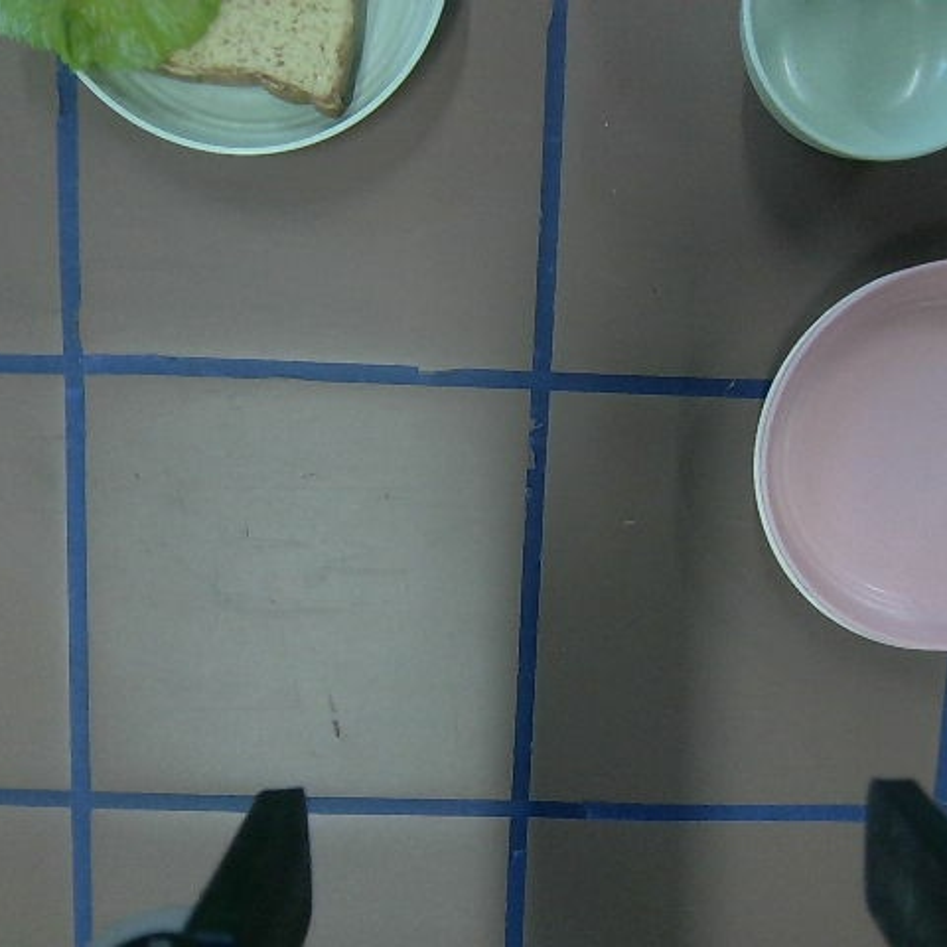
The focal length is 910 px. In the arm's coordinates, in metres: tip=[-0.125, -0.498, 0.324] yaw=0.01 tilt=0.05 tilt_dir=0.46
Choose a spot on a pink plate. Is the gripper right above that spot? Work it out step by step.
Pink plate: at (946, 444)
Spot straight below the gripper: (510, 527)
Offset right in the picture ≈ 0.234 m
Offset up in the picture ≈ 0.039 m
Picture right, in the arm's axes = (cos(yaw), sin(yaw)) = (cos(0.01), sin(0.01)) = (1.000, 0.010)
Picture up, in the arm's axes = (-sin(yaw), cos(yaw)) = (-0.010, 1.000)
Move = offset right * picture right + offset up * picture up = 0.234 * (1.000, 0.010) + 0.039 * (-0.010, 1.000) = (0.234, 0.041) m
Target = tip + move = (-0.125, -0.498) + (0.234, 0.041) = (0.109, -0.457) m
Distance to move = sqrt(0.234^2 + 0.041^2) = 0.238 m
Lined up (within 0.02 m)? 0.238 >= 0.02, so no
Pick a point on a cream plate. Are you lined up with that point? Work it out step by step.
Cream plate: at (221, 119)
Spot straight below the gripper: (510, 527)
Offset right in the picture ≈ -0.138 m
Offset up in the picture ≈ 0.210 m
Picture right, in the arm's axes = (cos(yaw), sin(yaw)) = (cos(0.01), sin(0.01)) = (1.000, 0.010)
Picture up, in the arm's axes = (-sin(yaw), cos(yaw)) = (-0.010, 1.000)
Move = offset right * picture right + offset up * picture up = -0.138 * (1.000, 0.010) + 0.210 * (-0.010, 1.000) = (-0.140, 0.209) m
Target = tip + move = (-0.125, -0.498) + (-0.140, 0.209) = (-0.265, -0.289) m
Distance to move = sqrt((-0.140)^2 + 0.209^2) = 0.252 m
Lined up (within 0.02 m)? 0.252 >= 0.02, so no
